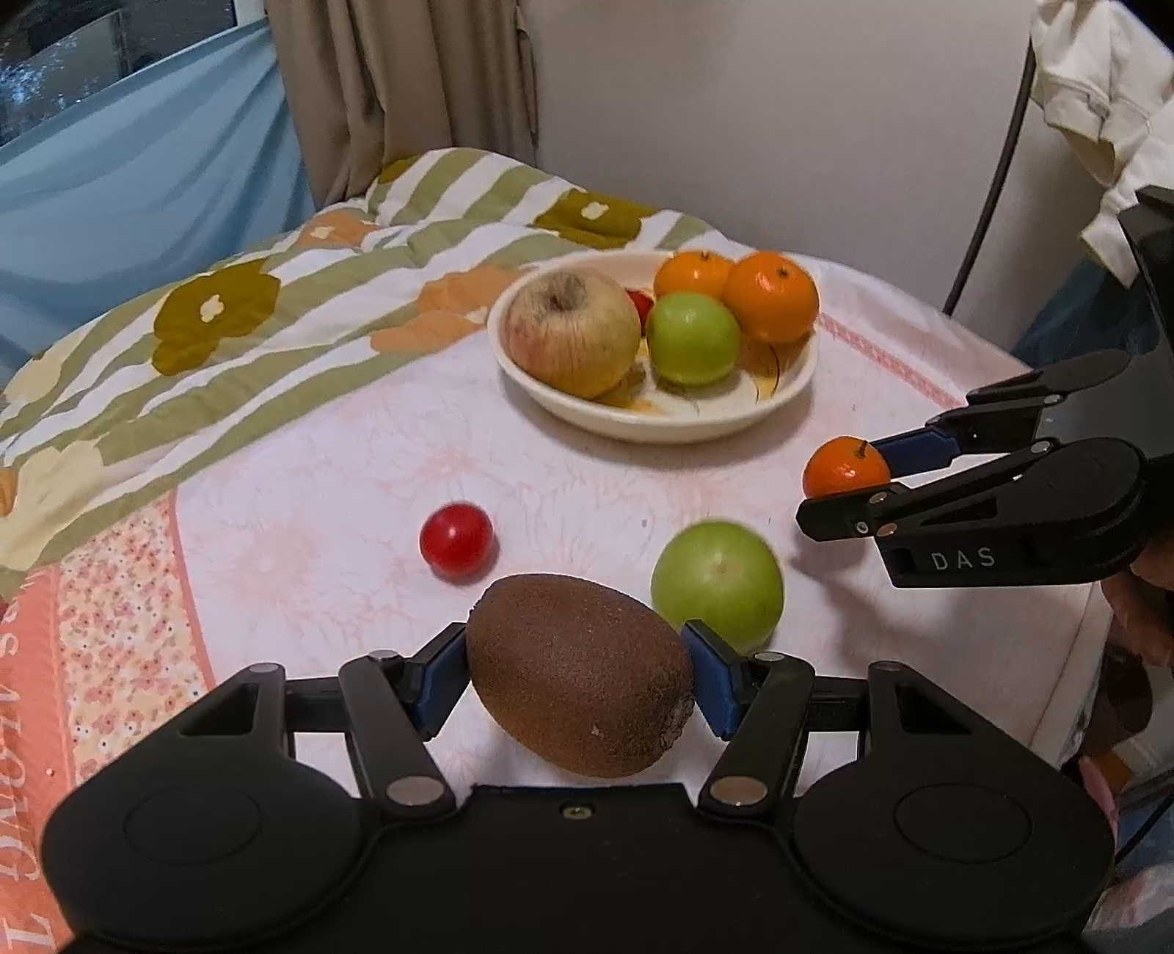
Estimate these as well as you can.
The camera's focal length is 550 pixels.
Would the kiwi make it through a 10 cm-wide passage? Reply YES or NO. YES
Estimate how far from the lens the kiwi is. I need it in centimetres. around 12.5 cm
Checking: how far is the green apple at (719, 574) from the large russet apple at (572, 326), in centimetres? around 14.8 cm
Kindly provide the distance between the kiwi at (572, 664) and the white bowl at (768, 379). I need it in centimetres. around 26.2 cm
